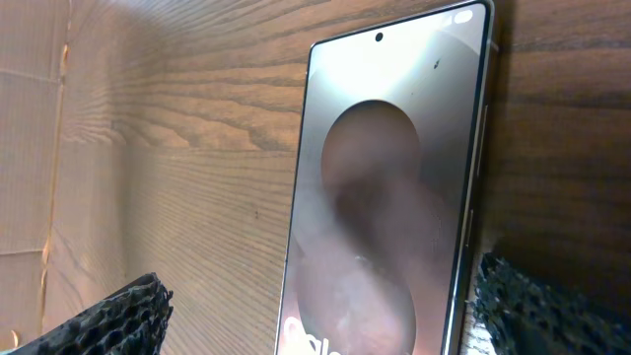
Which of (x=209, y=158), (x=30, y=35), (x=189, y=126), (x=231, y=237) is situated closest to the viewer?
(x=231, y=237)

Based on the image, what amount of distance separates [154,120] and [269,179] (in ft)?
0.615

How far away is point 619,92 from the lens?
0.254 ft

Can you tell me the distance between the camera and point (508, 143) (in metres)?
0.094

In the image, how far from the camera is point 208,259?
0.215m

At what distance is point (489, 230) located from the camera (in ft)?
0.314

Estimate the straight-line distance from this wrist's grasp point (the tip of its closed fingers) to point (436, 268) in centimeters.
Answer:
3.9

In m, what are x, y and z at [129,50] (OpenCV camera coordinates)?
(-0.215, -0.148, 0.373)

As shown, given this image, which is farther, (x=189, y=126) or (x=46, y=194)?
(x=46, y=194)

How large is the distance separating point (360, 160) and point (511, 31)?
0.061 meters

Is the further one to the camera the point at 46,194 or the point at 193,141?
the point at 46,194

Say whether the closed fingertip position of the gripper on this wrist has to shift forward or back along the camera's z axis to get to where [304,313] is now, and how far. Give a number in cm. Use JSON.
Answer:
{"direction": "forward", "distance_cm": 4.2}

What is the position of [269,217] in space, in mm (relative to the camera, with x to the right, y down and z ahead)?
(-23, 22, 172)

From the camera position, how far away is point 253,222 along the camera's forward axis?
181 mm

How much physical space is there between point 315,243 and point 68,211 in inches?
25.57

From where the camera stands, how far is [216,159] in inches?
8.46

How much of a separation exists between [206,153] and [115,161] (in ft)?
0.748

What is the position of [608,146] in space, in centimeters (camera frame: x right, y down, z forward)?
(7.3, -0.7, 7.8)

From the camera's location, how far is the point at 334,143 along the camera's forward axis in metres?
0.129

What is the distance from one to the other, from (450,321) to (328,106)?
3.46 inches

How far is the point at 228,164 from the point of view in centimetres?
20.4

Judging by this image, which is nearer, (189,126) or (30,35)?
(189,126)

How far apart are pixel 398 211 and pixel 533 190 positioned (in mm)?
39

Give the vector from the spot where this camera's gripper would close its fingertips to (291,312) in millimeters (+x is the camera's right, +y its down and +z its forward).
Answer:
(-9, 26, 48)

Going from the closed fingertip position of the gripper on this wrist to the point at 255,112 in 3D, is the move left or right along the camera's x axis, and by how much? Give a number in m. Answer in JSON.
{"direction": "left", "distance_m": 0.033}

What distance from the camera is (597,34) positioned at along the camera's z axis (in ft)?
0.265

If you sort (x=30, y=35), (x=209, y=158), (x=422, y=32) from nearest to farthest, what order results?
(x=422, y=32)
(x=209, y=158)
(x=30, y=35)
